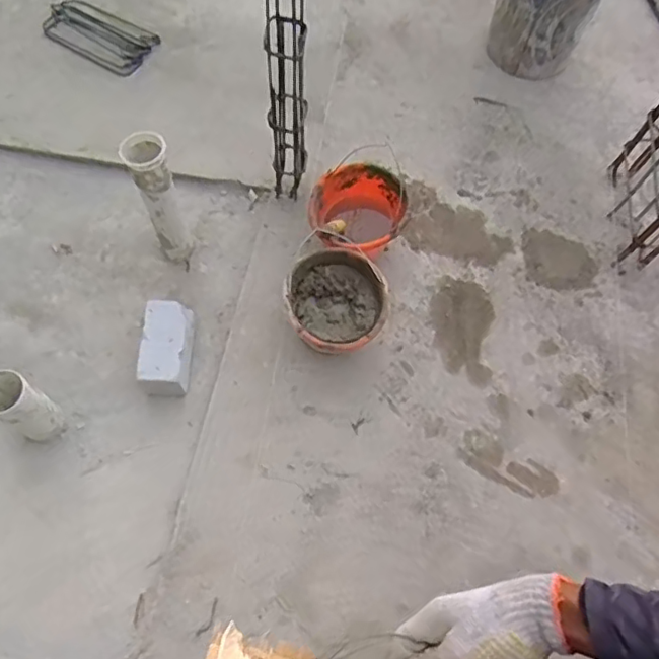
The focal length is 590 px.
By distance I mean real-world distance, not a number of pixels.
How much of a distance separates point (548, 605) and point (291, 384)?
3.078 feet

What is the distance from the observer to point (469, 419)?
1.33 meters

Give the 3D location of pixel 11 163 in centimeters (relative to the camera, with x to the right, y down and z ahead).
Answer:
(-85.5, -44.6, 159.6)

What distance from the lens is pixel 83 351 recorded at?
4.573 feet

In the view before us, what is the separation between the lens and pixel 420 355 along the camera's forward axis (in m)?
1.40

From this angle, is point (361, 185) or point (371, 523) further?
point (361, 185)

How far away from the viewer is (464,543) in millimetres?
1232

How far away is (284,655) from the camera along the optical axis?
0.51 m

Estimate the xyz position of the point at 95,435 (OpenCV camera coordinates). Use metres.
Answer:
(-0.516, 0.234, 1.310)

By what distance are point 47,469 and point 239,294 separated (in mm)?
577

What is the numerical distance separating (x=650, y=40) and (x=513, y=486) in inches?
57.89

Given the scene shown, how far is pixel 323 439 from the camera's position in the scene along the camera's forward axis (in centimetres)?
130.5

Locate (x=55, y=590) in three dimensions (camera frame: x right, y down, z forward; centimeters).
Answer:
(-54.7, 52.0, 118.2)

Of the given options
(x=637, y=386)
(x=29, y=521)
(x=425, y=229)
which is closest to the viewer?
(x=29, y=521)

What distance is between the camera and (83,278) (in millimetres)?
1468

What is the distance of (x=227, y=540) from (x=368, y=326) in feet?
1.74

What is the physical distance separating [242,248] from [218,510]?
0.65 meters

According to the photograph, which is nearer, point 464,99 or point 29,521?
point 29,521

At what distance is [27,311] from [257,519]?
742 millimetres

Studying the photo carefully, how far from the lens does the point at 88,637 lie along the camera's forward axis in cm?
114.5

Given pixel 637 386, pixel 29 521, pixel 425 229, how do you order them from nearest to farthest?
pixel 29 521 → pixel 637 386 → pixel 425 229

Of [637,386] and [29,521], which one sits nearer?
[29,521]

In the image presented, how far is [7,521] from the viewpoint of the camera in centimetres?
122.5
